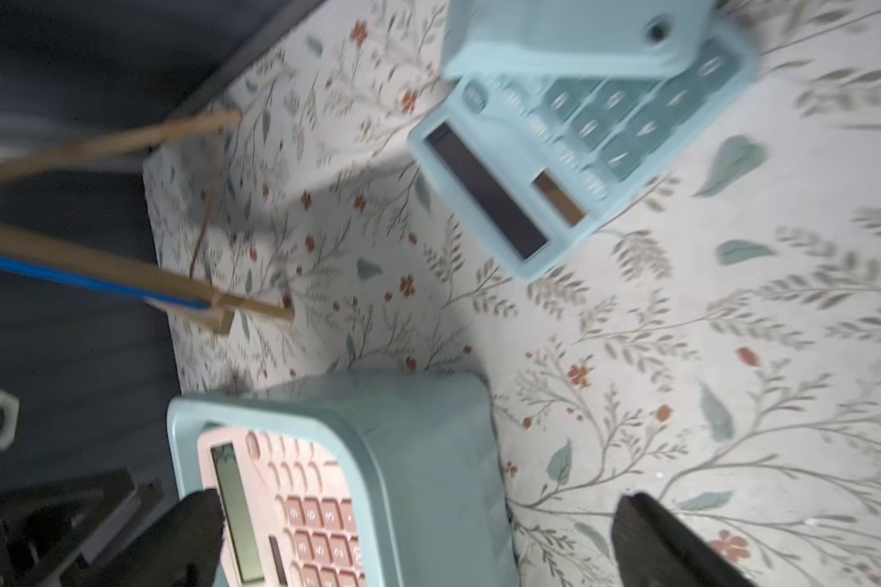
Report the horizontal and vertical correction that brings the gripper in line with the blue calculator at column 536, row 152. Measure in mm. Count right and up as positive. [64, 40]
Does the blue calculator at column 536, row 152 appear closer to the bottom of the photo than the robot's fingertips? no
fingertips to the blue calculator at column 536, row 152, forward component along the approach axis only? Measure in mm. 181
